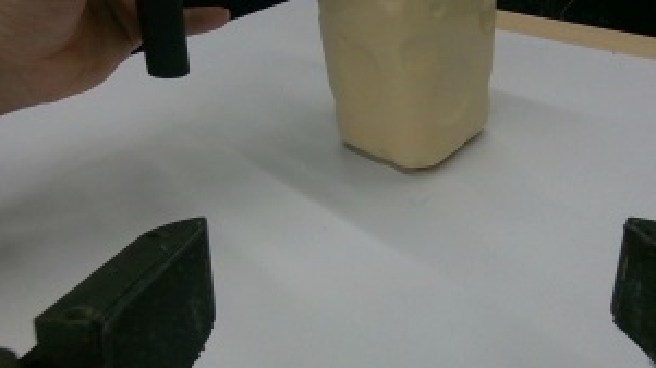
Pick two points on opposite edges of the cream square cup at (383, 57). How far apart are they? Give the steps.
Real size ≈ 9.7 cm
Edges: (325, 57), (491, 57)
Size in the image = 491 - 325 = 166 px
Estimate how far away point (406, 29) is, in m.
0.23
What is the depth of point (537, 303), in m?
0.21
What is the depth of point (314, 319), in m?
0.21
